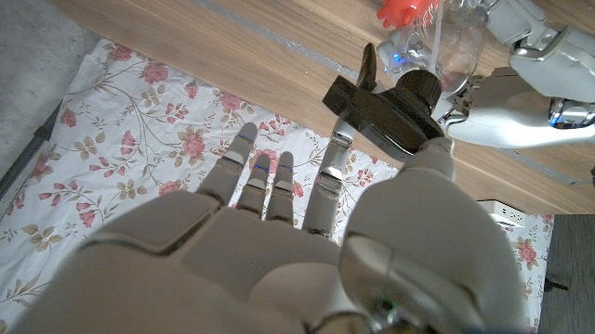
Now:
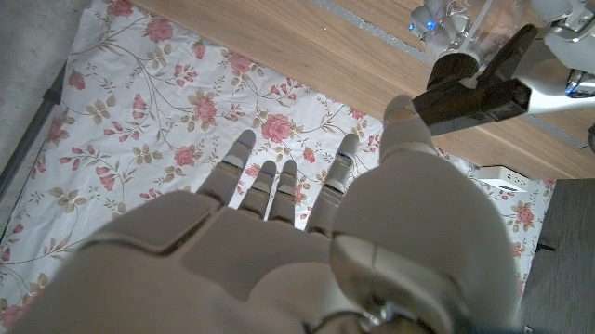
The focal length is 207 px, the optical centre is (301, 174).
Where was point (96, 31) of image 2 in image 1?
[94, 73]
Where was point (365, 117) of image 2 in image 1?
[354, 151]
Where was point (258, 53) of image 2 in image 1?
[248, 93]
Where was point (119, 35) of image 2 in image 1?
[115, 77]
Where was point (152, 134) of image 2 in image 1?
[138, 169]
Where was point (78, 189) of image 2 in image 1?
[55, 226]
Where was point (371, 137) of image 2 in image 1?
[360, 171]
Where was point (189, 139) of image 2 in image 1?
[175, 174]
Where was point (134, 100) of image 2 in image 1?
[123, 137]
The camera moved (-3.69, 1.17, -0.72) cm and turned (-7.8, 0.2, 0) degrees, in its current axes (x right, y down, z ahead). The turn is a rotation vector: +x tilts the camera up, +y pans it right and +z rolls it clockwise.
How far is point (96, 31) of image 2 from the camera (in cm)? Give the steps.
Match in image 1: (94, 73)
Lens distortion: small, but non-square pixels can throw off triangulation
Depth ~ 49.1 cm
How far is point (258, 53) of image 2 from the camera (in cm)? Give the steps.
Match in image 1: (248, 93)
Lens distortion: small, but non-square pixels can throw off triangulation
Depth ~ 53.0 cm
